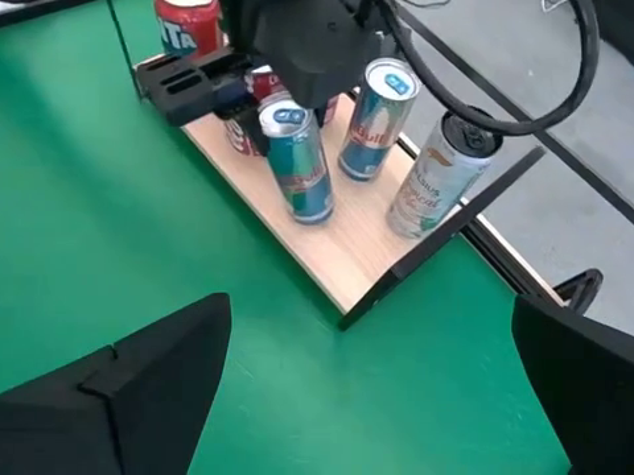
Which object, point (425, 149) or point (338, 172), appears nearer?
point (425, 149)

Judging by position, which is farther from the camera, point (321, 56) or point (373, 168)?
point (373, 168)

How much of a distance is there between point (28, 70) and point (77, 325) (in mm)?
349

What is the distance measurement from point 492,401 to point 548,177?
1558mm

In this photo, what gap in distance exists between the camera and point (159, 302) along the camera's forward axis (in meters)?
0.447

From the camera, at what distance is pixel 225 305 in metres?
0.103

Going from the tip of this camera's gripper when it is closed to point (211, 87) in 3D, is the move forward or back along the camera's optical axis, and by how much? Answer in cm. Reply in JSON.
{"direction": "forward", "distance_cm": 18.0}

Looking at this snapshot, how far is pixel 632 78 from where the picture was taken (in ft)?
7.083

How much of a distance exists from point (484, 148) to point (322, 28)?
0.180m

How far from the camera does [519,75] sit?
2021 mm

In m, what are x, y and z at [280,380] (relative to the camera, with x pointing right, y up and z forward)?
(-0.036, -0.144, 0.428)

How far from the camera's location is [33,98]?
21.00 inches

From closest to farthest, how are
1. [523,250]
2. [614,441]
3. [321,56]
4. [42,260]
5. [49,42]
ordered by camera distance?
1. [614,441]
2. [321,56]
3. [42,260]
4. [49,42]
5. [523,250]

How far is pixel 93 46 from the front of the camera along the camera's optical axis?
0.587 meters

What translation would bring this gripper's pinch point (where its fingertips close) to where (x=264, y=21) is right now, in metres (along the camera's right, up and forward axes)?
(-0.047, 0.150, 0.150)

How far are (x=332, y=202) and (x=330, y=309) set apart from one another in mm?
118

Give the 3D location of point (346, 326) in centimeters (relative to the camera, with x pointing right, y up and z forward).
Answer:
(3.2, -9.5, 45.4)

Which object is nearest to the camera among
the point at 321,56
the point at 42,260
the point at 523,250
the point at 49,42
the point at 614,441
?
the point at 614,441

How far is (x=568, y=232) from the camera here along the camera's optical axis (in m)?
1.601

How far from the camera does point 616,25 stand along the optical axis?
215.4 centimetres

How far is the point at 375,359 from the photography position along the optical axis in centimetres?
45.3

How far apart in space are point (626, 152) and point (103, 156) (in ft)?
7.153

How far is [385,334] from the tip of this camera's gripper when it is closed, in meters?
0.375

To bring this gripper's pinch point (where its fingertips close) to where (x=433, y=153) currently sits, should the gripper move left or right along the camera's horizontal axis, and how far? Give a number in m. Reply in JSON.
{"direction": "right", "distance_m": 0.088}

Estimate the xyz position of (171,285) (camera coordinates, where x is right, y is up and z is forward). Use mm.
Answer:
(-154, -51, 457)

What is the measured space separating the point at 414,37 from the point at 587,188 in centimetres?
105.6

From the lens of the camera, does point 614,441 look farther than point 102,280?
No
